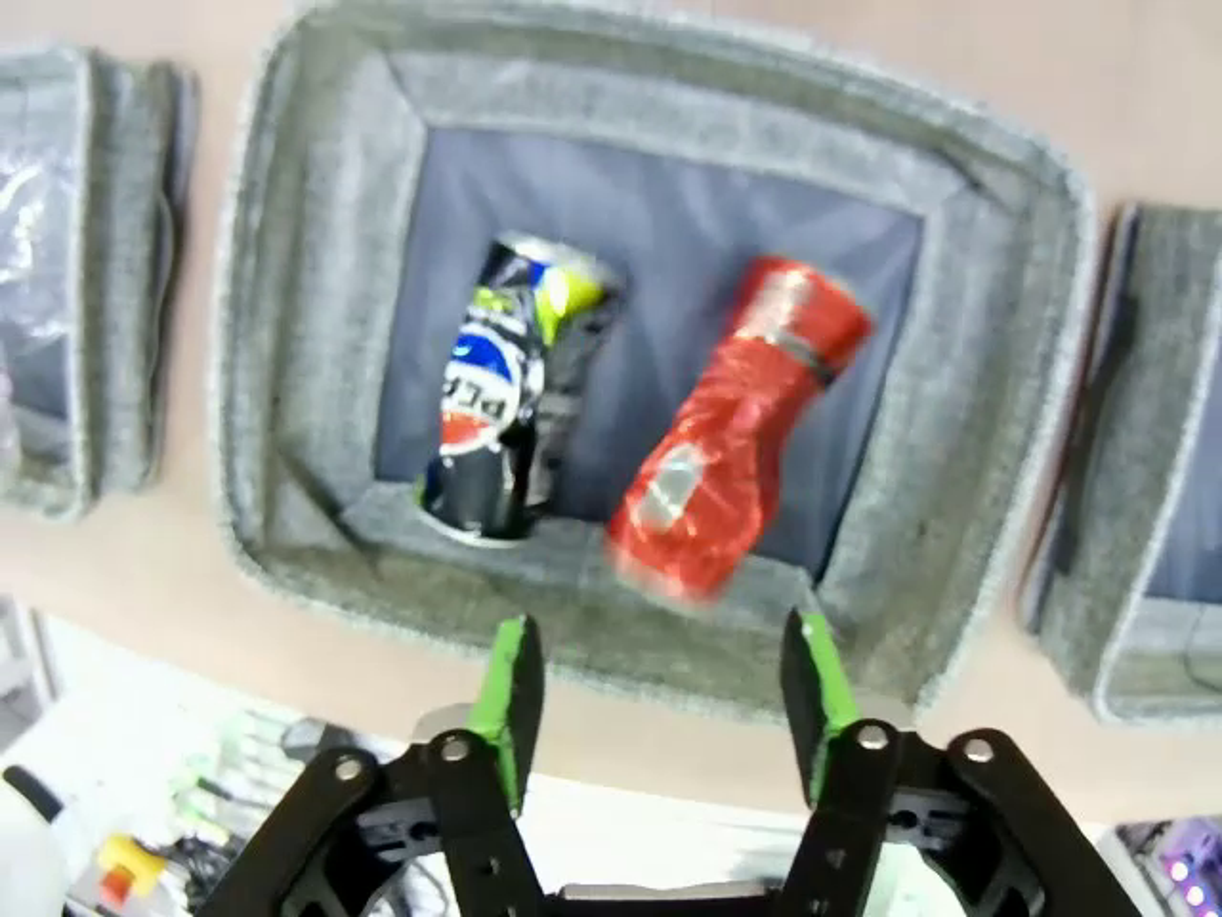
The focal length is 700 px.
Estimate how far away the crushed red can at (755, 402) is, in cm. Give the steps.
Physical size ~ 12.2 cm
Opposite edges: (652, 590), (825, 277)
Size in the image = sqrt((825 - 652)**2 + (590 - 277)**2) = 358 px
Depth = focal length * physical size / size in the image = 700 * 12.2 / 358 = 23.9 cm
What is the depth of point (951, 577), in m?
0.242
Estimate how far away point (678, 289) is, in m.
0.274
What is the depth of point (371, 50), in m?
0.231
